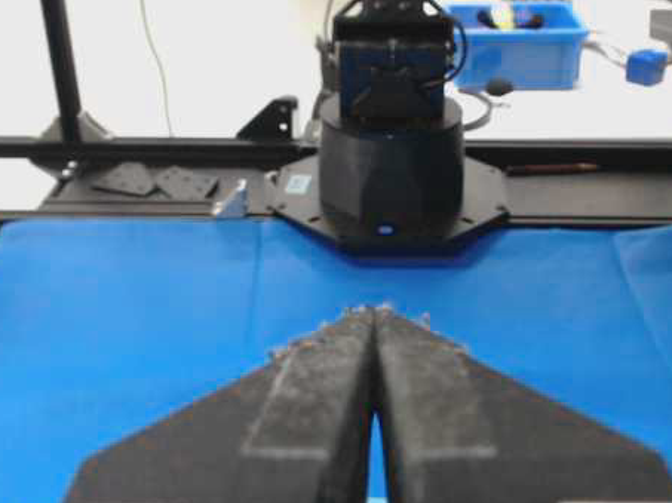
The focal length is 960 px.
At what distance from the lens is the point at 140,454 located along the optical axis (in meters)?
0.090

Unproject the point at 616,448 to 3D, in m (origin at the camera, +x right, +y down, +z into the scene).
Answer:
(0.026, 0.018, 0.088)

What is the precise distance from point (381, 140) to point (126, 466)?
0.641 meters

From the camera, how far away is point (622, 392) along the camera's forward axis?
0.610 m

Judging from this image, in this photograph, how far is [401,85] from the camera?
2.302 feet

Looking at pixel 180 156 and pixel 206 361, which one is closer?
pixel 206 361

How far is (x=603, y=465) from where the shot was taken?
0.276ft

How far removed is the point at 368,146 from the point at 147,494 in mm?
651

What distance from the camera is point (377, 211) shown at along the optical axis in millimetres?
751

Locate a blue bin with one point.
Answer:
(516, 34)

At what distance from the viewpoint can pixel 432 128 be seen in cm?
72.2

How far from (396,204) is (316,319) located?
11.8cm

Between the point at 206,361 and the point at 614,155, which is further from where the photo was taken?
the point at 614,155

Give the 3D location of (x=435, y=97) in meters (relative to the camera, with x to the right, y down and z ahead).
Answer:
(0.073, -0.113, 0.708)

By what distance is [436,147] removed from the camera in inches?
28.80

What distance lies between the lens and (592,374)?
62.8 centimetres

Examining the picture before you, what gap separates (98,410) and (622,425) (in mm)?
544
